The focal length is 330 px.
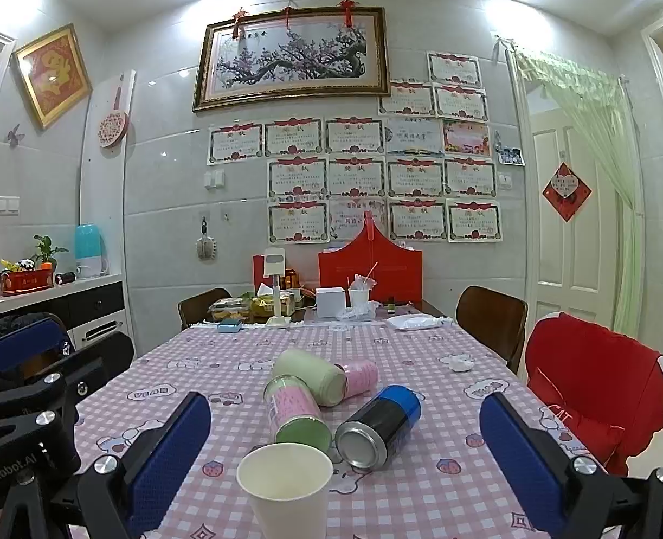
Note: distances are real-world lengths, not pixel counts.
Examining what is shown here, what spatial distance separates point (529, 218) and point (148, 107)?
2.045 meters

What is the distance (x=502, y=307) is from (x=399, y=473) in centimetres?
75.1

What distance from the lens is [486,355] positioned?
0.643m

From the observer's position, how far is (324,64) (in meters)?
1.397

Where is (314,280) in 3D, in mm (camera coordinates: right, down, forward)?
(-75, 49, 1496)

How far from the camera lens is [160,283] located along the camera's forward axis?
153.3 cm

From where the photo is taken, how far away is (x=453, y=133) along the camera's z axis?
1.410 meters

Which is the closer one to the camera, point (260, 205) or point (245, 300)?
point (245, 300)

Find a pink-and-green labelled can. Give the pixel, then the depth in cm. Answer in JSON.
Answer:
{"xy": [294, 413], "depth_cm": 34.0}

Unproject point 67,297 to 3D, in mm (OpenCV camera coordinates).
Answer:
(-1138, 87, 1106)

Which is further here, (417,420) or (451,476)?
(417,420)

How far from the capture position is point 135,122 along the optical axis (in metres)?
1.472

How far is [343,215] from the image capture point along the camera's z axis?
1.468 meters

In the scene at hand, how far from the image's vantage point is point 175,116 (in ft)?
4.800

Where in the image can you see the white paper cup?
(287, 500)

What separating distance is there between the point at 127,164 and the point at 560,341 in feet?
6.473

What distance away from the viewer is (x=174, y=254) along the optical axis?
4.985 feet

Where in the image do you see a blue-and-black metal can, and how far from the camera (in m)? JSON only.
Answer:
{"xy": [381, 427], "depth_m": 0.320}

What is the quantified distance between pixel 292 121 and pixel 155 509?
1579mm

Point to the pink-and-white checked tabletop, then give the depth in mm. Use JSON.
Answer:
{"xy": [400, 532], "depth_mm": 222}
